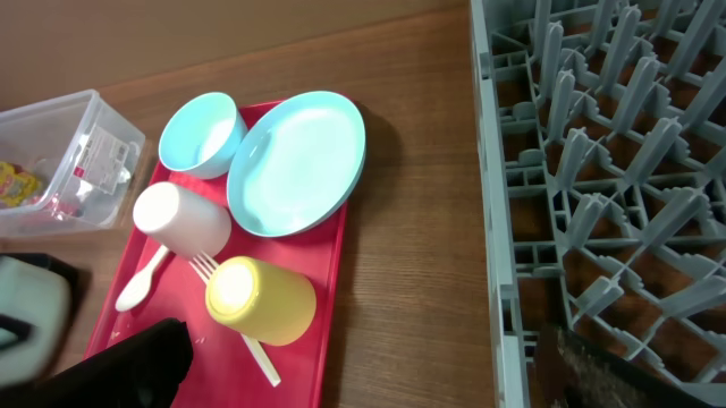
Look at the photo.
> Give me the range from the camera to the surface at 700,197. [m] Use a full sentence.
The estimated depth of the surface at 700,197 from the camera is 0.209 meters.
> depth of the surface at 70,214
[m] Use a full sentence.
The camera sees the surface at 70,214 at a depth of 0.467 meters.
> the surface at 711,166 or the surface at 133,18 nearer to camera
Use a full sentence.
In the comparison between the surface at 711,166 and the surface at 133,18, the closer to the camera is the surface at 711,166.
